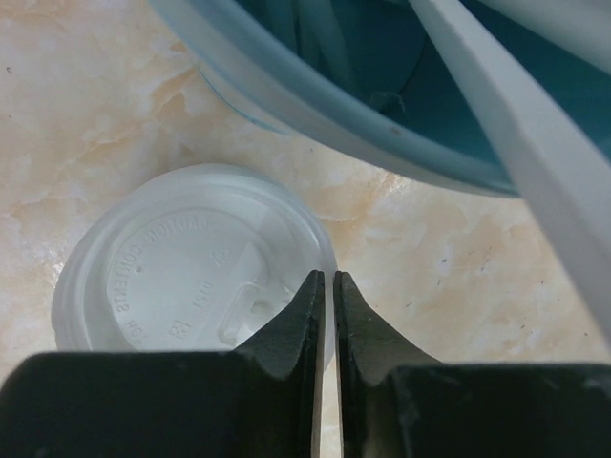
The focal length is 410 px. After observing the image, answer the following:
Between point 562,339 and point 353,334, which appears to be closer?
point 353,334

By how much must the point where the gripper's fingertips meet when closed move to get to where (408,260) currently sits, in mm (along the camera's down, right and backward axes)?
(-3, 44, -61)

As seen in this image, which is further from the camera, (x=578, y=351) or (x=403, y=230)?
(x=578, y=351)

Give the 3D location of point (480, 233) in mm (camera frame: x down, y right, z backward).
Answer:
(2, 93, -213)

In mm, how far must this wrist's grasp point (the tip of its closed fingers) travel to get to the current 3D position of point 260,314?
30

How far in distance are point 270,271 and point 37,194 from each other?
4.03 inches

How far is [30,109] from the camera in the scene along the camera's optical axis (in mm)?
165

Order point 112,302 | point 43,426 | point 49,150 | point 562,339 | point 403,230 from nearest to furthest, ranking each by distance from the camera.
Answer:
point 43,426 → point 112,302 → point 49,150 → point 403,230 → point 562,339

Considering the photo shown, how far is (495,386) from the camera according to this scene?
0.031m

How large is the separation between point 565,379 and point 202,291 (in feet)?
0.444

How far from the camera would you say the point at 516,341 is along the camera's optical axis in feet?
0.777

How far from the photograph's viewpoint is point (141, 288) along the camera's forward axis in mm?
148

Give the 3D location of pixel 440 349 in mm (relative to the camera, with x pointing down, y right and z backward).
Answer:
(68, 77, -229)

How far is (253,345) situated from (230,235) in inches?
2.94

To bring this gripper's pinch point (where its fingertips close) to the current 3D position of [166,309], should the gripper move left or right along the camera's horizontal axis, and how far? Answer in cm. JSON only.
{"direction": "left", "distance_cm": 5.9}

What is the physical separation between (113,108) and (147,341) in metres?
0.093

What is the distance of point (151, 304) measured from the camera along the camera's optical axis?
0.491 feet

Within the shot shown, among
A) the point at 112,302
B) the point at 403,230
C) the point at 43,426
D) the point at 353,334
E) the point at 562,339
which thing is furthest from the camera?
the point at 562,339

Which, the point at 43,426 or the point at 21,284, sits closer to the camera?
the point at 43,426

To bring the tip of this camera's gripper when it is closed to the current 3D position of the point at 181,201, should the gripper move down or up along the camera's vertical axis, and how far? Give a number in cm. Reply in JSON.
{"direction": "up", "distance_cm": 2.9}

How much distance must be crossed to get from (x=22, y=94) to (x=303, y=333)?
0.496 feet

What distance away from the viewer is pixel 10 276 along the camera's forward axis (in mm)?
181

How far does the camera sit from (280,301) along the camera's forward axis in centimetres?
15.9

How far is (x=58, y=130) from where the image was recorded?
16.9 centimetres

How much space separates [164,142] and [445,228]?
0.459 feet

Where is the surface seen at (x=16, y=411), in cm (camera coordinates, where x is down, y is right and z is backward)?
(1.4, -2.2, -3.2)

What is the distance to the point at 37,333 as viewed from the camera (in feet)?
0.620
